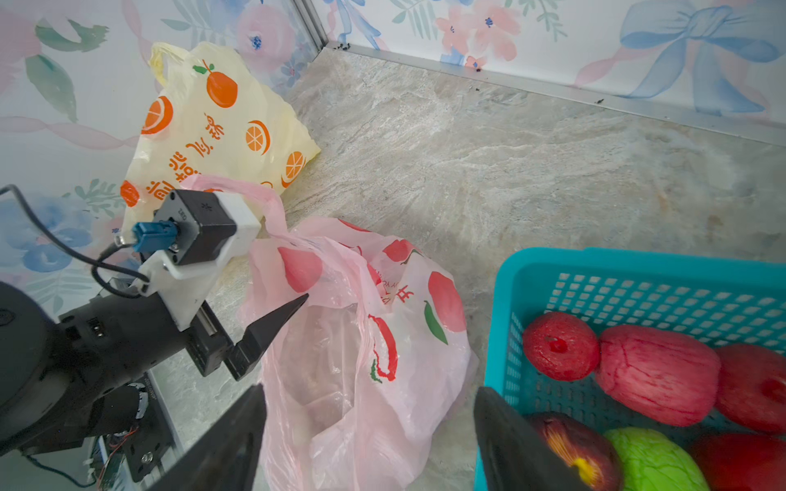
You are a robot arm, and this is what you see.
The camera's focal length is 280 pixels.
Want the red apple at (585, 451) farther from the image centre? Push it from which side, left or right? left
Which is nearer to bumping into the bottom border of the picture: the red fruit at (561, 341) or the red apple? the red apple
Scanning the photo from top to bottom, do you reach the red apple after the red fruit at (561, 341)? yes
